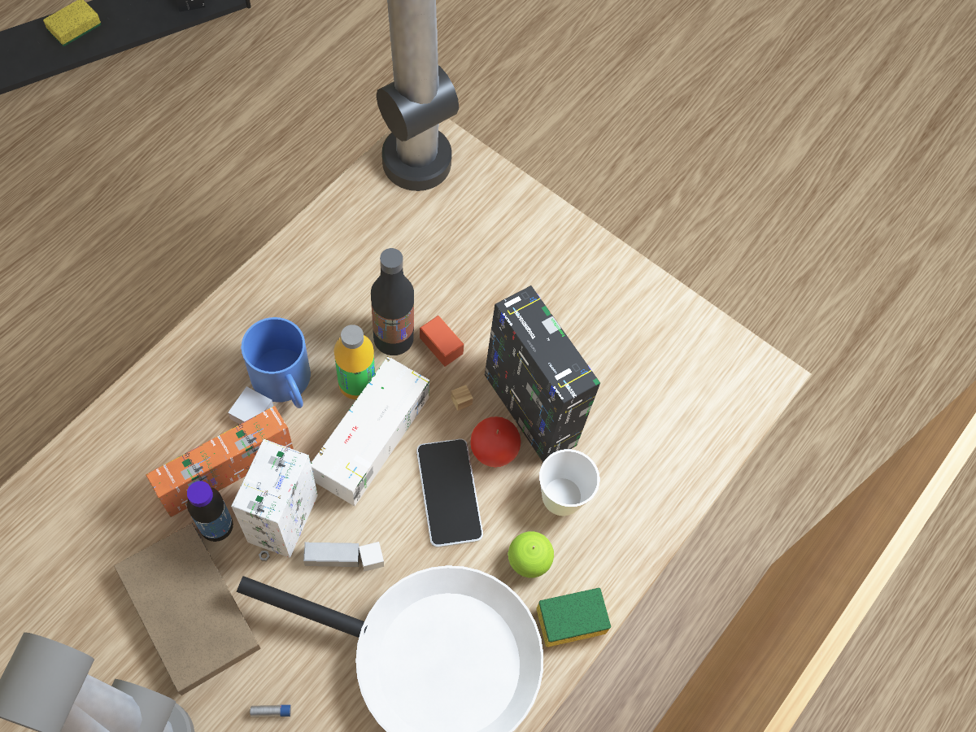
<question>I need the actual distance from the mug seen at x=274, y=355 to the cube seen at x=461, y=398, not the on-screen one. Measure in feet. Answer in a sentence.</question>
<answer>That's roughly 0.9 ft.</answer>
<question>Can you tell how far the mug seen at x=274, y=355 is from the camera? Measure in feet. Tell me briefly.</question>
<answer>Around 5.3 ft.</answer>
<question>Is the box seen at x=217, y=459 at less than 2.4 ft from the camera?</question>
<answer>No</answer>
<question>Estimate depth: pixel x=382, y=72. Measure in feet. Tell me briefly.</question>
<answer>About 9.1 ft.</answer>
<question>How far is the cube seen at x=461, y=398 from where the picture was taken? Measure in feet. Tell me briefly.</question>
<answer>About 5.2 ft from the camera.</answer>
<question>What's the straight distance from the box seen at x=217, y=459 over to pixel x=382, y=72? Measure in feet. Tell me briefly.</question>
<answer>About 5.1 ft.</answer>
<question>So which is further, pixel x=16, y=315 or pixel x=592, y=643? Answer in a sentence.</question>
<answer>Pixel x=16, y=315 lies farther out.</answer>
